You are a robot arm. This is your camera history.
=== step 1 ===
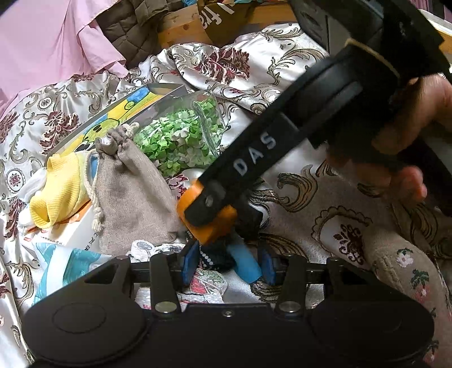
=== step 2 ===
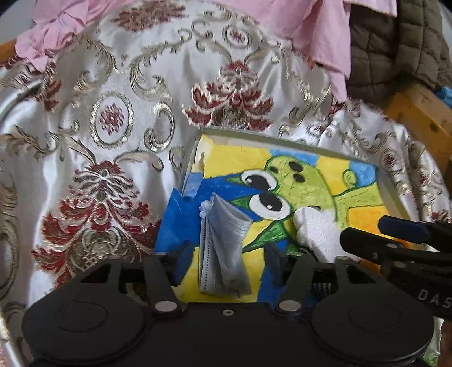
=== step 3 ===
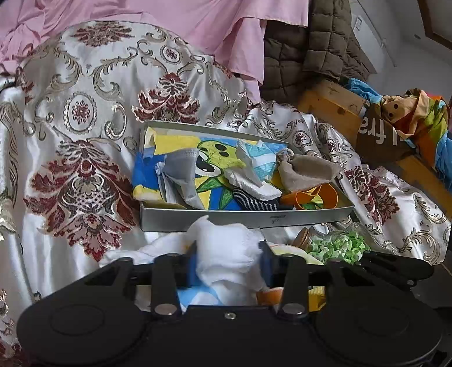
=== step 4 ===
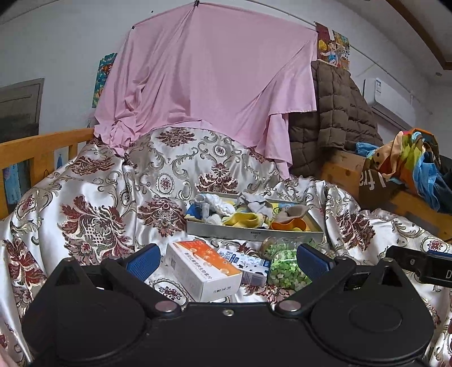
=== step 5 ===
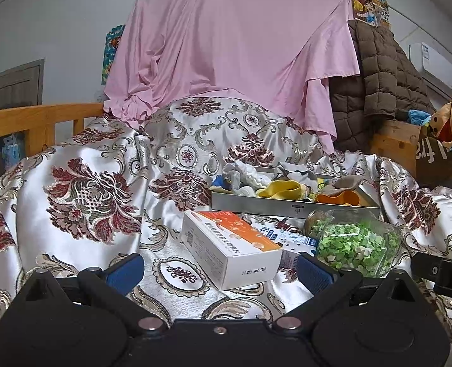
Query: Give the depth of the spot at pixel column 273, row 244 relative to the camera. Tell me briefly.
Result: I'd say 0.272 m.
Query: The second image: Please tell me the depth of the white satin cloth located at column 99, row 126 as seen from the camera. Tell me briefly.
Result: It's about 0.240 m away.
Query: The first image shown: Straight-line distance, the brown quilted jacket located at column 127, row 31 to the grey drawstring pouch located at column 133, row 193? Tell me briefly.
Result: It comes to 0.872 m.
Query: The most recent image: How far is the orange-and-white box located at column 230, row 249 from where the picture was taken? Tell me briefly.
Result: Looks like 0.243 m.
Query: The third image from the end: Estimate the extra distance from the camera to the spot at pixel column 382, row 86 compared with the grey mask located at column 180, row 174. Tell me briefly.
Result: by 1.832 m
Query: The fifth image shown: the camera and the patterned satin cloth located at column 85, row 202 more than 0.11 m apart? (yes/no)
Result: Yes.
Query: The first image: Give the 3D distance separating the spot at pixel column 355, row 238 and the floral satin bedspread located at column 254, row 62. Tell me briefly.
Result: It comes to 0.388 m.
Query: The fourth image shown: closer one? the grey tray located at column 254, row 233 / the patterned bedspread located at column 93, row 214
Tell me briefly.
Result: The patterned bedspread is nearer the lens.
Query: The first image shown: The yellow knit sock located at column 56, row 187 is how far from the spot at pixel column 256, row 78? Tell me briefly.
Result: That's roughly 0.414 m.
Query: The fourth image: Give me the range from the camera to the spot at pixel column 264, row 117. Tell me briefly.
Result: I'd say 1.164 m.
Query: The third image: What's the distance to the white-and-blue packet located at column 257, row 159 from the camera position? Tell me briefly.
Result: Approximately 0.327 m.
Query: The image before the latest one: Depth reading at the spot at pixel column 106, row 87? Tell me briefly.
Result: The spot at pixel column 106, row 87 sits about 1.003 m away.
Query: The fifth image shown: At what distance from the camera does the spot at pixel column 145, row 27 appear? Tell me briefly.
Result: It's about 1.044 m away.
